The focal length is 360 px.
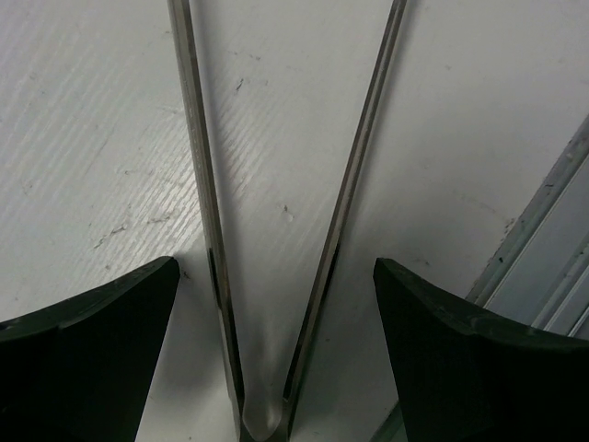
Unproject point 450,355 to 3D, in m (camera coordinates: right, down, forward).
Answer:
(0.036, 0.029, 0.079)

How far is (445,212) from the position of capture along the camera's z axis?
150mm

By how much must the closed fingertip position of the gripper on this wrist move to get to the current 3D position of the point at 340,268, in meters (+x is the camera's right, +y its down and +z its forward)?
(0.027, 0.001, 0.001)

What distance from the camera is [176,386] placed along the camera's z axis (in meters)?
0.152

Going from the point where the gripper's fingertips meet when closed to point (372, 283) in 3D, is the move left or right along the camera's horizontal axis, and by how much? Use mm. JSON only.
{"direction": "right", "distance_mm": 41}

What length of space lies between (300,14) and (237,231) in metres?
0.093

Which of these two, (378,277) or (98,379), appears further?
(378,277)

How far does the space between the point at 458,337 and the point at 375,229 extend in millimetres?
77

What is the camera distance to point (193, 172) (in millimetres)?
149

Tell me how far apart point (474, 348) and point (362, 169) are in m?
0.093

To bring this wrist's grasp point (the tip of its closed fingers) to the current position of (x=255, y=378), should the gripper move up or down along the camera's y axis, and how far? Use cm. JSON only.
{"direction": "down", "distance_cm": 4.8}

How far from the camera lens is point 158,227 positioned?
15.0 cm

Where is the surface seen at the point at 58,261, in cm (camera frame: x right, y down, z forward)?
(-9.6, 1.5, 15.1)

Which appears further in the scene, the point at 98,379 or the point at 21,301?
the point at 21,301

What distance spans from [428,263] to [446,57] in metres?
0.085

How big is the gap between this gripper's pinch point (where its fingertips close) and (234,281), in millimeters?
18

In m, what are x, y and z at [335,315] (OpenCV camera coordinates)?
(0.020, 0.038, 0.151)

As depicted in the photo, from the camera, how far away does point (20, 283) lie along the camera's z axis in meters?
0.151

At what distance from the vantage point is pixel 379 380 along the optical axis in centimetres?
15.2

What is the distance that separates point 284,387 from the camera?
15.2cm

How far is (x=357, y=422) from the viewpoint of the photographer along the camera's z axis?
15.3cm

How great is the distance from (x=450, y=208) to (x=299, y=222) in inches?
2.48

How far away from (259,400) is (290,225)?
0.247 feet

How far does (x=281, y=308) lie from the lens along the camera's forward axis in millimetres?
151

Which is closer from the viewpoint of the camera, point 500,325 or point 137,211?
point 500,325
